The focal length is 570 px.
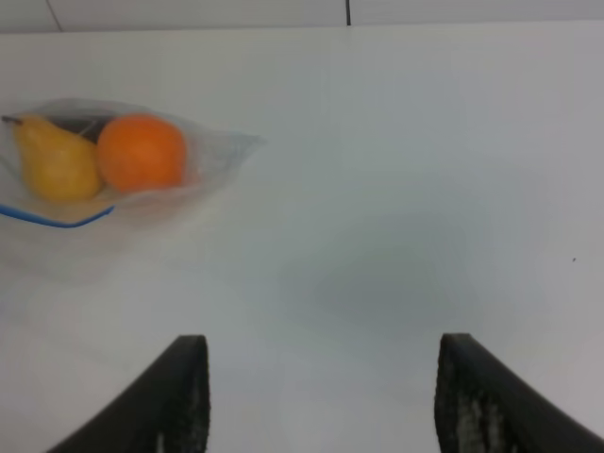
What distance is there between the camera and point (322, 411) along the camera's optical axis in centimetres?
38.1

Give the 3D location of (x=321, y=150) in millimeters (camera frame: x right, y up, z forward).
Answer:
(20, 76, 542)

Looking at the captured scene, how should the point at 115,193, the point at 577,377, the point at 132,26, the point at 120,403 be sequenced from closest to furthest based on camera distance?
the point at 120,403
the point at 577,377
the point at 115,193
the point at 132,26

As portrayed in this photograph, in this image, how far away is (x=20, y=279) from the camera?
47.7cm

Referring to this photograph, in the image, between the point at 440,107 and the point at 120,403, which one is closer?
the point at 120,403

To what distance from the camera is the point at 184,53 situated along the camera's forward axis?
665mm

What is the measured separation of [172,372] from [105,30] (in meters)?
0.698

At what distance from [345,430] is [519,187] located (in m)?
0.258

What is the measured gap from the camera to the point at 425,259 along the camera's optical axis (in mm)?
451

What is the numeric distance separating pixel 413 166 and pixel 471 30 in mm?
224

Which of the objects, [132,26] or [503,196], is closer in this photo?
[503,196]

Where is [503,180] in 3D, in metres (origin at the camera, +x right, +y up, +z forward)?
(0.176, 0.043, 0.496)

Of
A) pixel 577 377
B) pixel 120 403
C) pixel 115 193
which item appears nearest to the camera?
pixel 120 403

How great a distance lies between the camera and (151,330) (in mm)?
434

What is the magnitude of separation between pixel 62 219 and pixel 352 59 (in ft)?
1.125

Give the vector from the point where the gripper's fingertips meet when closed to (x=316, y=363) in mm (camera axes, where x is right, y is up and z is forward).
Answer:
(7, -64, 283)

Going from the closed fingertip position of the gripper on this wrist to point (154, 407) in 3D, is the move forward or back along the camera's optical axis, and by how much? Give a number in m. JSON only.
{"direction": "back", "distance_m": 0.026}

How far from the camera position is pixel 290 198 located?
0.506 meters

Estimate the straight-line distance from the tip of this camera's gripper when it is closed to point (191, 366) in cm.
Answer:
2.8

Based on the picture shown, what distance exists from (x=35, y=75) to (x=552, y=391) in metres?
0.617

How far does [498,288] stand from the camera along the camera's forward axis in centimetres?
42.8

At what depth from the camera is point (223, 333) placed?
426mm

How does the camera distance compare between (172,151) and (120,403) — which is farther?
(172,151)

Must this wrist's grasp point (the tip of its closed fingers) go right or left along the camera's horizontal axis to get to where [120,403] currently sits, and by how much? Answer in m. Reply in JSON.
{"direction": "left", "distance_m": 0.033}

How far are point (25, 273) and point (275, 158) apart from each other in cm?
23.9

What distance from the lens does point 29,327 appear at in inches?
17.61

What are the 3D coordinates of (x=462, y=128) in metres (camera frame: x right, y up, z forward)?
(0.154, 0.096, 0.542)
